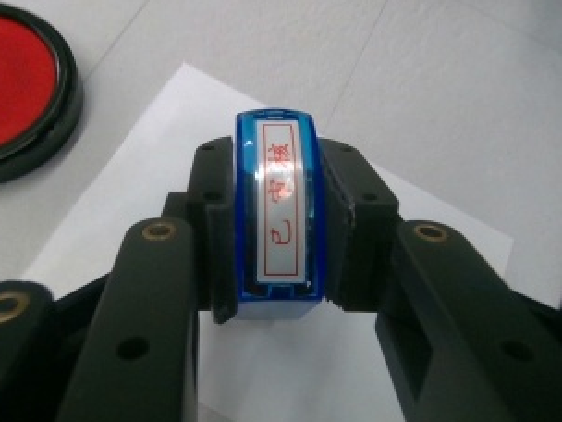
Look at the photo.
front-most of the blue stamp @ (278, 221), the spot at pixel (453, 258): The spot at pixel (453, 258).
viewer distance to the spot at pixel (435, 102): 17.8 cm.
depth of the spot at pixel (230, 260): 9.0 cm.
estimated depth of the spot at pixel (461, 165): 17.1 cm.
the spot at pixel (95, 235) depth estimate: 13.1 cm.
